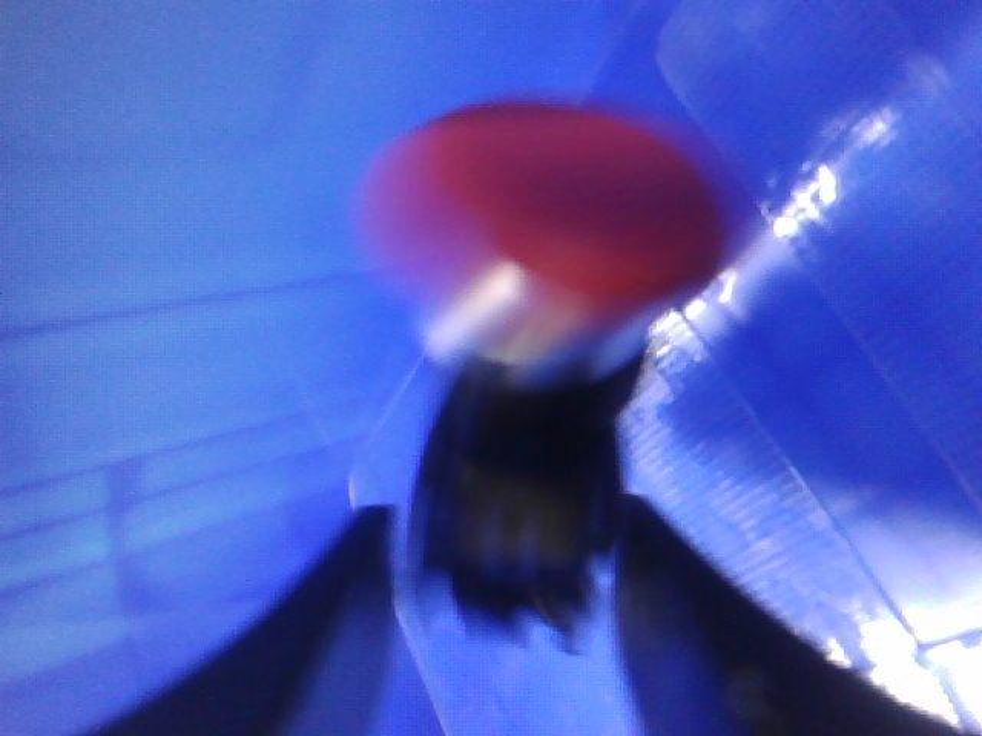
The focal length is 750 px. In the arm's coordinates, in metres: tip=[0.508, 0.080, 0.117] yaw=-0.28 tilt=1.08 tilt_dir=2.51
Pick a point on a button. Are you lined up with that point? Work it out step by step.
Button: at (539, 307)
Going straight down, the gripper lands at: (505, 557)
Gap right in the picture ≈ 0.008 m
Gap up in the picture ≈ 0.038 m
Picture right, in the arm's axes = (cos(yaw), sin(yaw)) = (cos(-0.28), sin(-0.28)) = (0.961, -0.276)
Picture up, in the arm's axes = (-sin(yaw), cos(yaw)) = (0.276, 0.961)
Move = gap right × picture right + gap up × picture up = 0.008 × (0.961, -0.276) + 0.038 × (0.276, 0.961) = (0.018, 0.034) m
New position = tip + move = (0.508, 0.080) + (0.018, 0.034) = (0.526, 0.114) m
Distance to move = √(0.018² + 0.034²) = 0.038 m
Lined up (within 0.02 m)? 0.038 ≥ 0.02, so no
